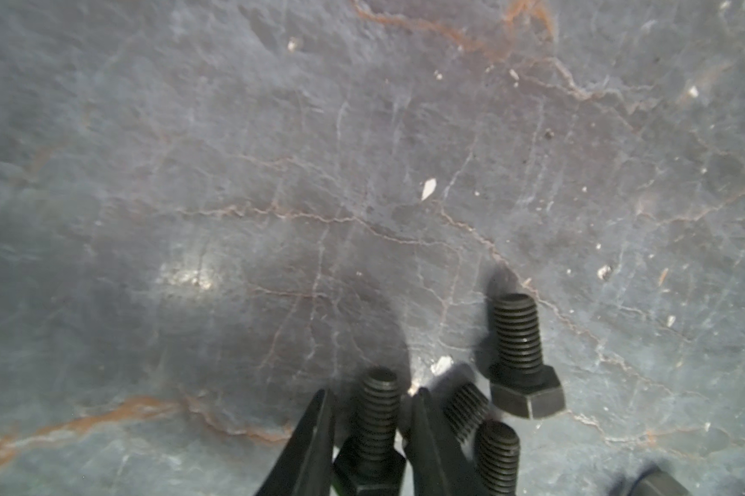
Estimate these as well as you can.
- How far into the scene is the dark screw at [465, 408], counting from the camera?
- about 10.2 centimeters
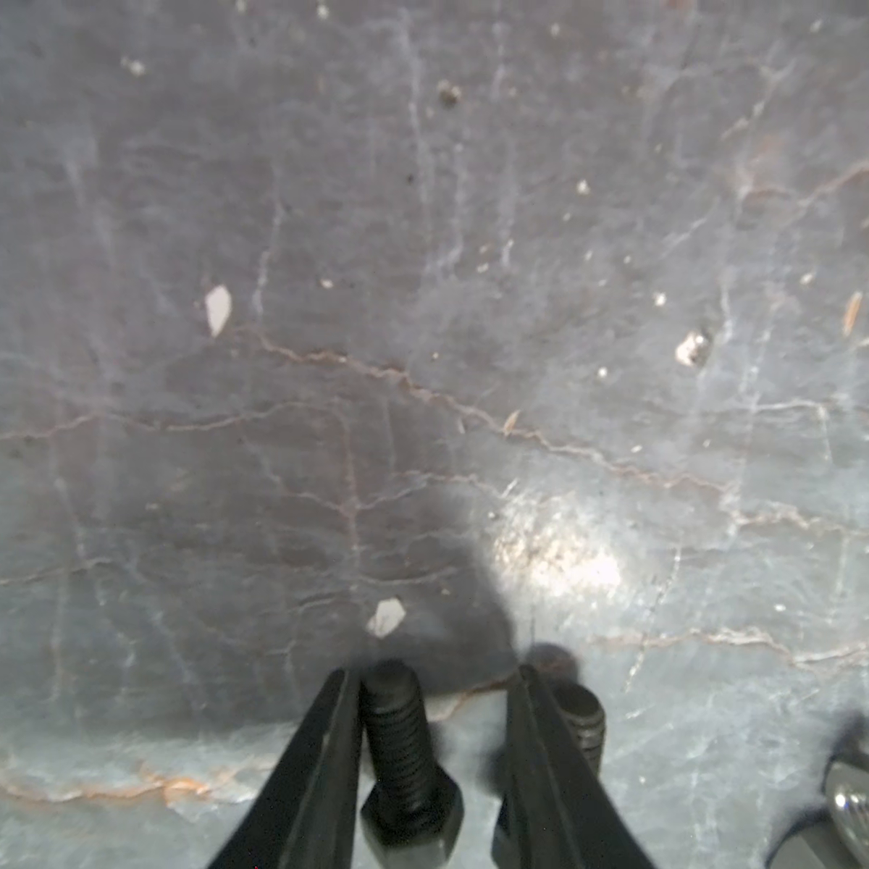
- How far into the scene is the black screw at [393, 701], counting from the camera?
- about 9.0 centimeters
